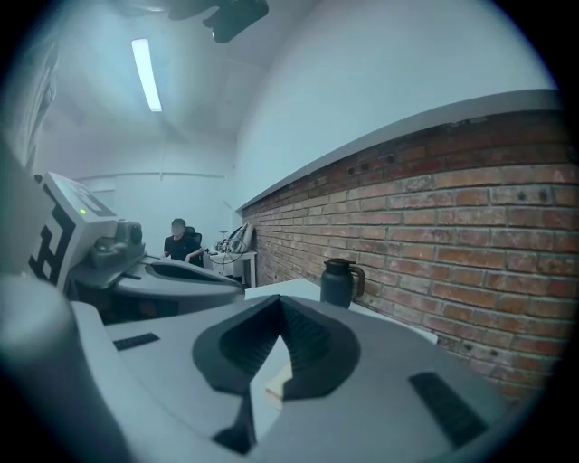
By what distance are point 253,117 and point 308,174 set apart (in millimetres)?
1396

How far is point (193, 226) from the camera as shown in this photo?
2.194 m

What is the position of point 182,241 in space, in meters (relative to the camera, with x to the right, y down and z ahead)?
(-1.424, 0.153, 1.645)

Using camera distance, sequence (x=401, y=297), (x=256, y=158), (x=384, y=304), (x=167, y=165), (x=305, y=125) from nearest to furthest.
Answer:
(x=401, y=297) < (x=384, y=304) < (x=305, y=125) < (x=256, y=158) < (x=167, y=165)

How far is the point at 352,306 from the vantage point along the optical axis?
1.775 feet

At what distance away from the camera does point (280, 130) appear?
86.2 cm

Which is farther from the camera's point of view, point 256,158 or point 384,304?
point 256,158

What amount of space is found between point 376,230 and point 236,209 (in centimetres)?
217.2

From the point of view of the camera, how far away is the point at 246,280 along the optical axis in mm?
2324

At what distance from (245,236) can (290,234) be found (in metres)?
0.821

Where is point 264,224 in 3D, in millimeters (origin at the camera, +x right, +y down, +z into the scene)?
(-232, -70, 1547)

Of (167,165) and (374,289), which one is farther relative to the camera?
(167,165)

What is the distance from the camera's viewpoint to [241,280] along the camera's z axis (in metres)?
2.506

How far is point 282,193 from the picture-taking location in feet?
3.832

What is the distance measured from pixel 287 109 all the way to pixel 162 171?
8.175ft

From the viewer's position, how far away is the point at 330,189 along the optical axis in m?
0.704

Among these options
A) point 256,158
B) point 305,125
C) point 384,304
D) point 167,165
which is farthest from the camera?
point 167,165

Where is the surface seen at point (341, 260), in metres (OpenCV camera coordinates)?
(0.231, 0.123, 0.529)

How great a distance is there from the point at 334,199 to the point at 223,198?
7.509ft

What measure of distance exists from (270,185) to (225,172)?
1.906 m

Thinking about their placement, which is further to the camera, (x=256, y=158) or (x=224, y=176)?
(x=224, y=176)

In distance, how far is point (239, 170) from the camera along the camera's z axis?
6.834ft

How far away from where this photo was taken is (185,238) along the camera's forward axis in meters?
1.689
